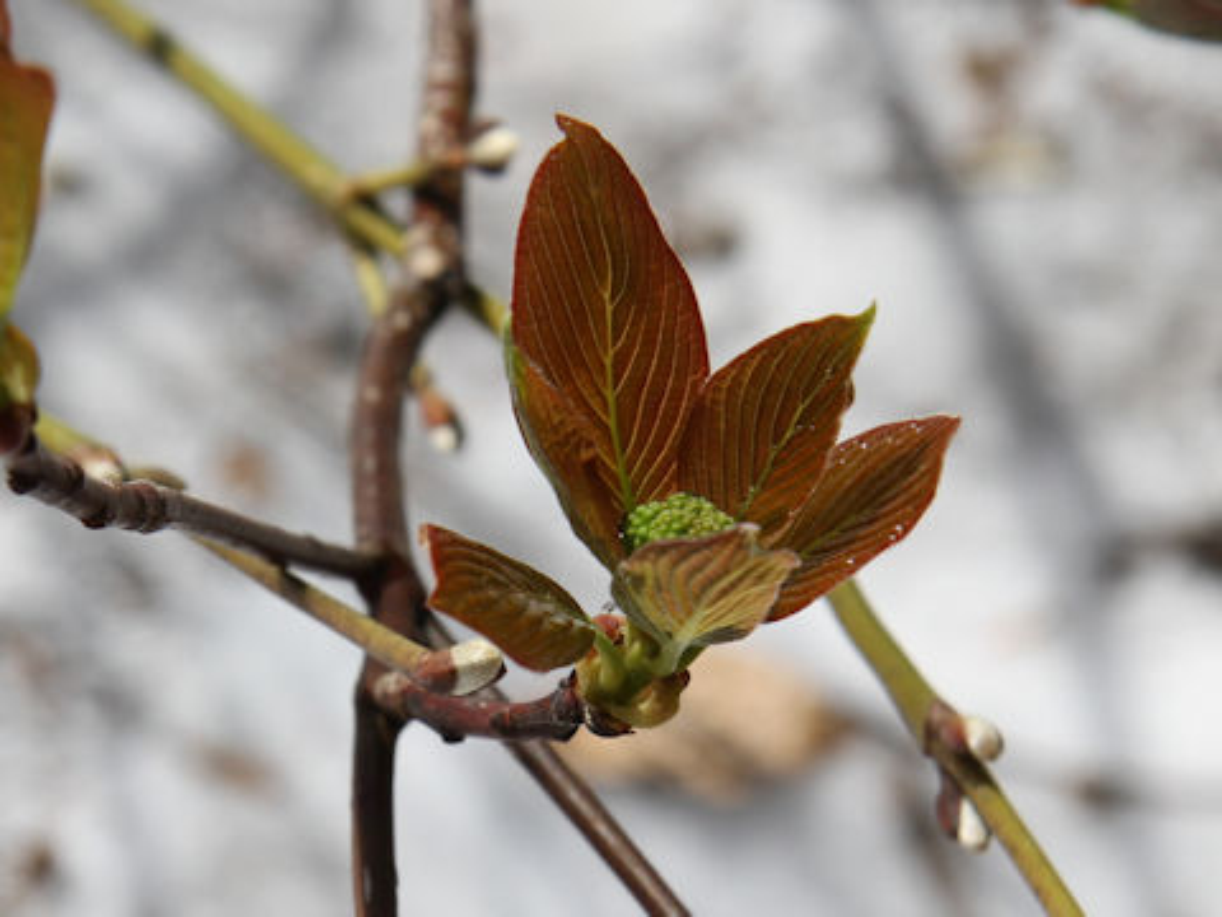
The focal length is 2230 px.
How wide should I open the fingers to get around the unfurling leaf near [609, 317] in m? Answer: 0.021 m.
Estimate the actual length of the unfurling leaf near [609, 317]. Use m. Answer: 0.046 m.
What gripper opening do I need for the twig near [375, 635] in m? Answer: 0.003 m.
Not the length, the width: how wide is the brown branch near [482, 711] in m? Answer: 0.004 m.
